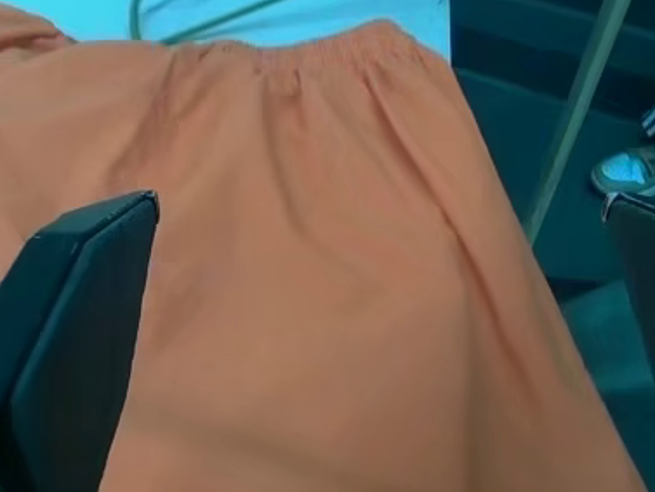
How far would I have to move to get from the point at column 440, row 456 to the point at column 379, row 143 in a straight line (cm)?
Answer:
13.9 cm
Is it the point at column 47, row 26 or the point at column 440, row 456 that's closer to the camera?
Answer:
the point at column 440, row 456
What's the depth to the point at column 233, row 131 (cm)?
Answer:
29.5 cm
